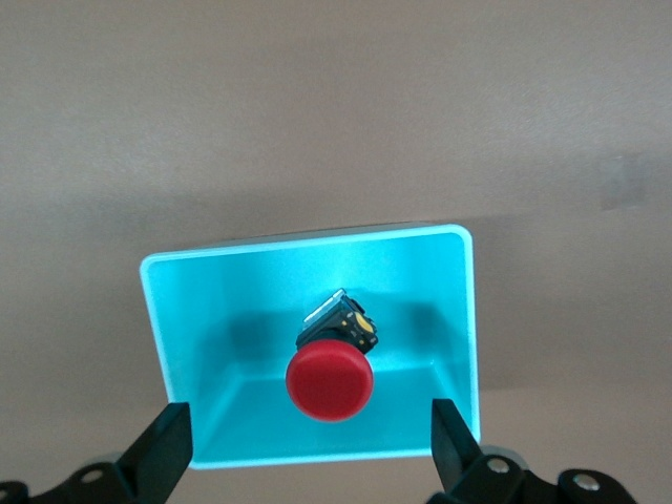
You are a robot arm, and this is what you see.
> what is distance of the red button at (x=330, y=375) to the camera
6.8 inches.
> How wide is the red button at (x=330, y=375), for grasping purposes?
1.5 inches.
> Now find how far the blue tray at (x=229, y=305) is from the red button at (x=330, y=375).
4.0 inches.
